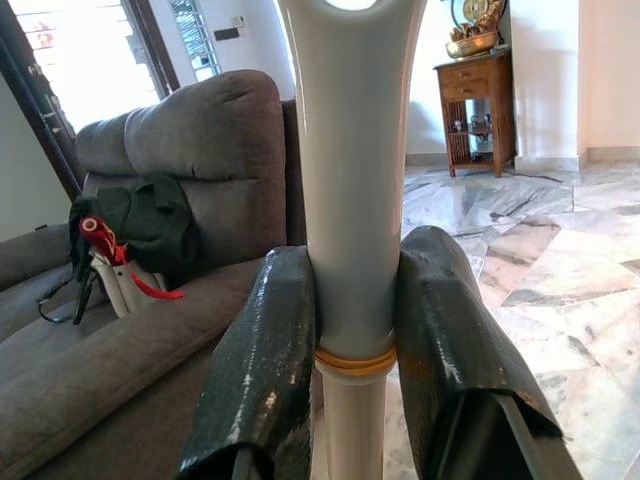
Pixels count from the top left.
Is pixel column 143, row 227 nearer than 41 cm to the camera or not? no
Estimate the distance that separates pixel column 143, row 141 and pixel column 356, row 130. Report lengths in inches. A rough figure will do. Estimated: 45 in.
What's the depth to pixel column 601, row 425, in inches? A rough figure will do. Roughly 35 in from the viewpoint.
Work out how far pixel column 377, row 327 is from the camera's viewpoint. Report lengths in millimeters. Pixel column 377, row 327 sits about 91 mm away.
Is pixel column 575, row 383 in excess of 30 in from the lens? yes
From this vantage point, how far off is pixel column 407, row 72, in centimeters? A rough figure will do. I'd say 7 cm.
